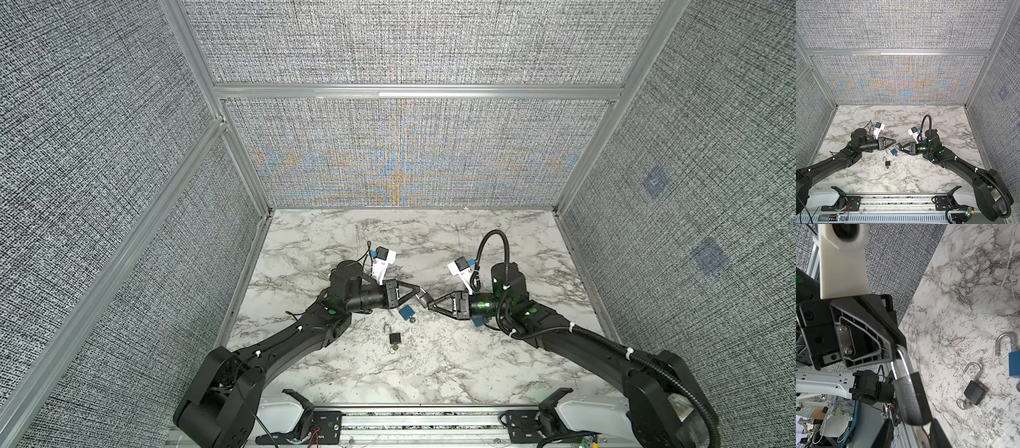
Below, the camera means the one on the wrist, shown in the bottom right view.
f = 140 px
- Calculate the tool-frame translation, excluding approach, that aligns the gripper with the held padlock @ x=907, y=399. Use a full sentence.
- The lateral and vertical move bringing the gripper in line with the held padlock @ x=907, y=399 is 0.001 m to the left and 0.022 m up.
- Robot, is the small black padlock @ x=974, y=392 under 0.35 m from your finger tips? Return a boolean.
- true
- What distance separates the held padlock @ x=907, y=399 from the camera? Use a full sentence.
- Along the camera's viewing axis, the held padlock @ x=907, y=399 is 0.085 m out.
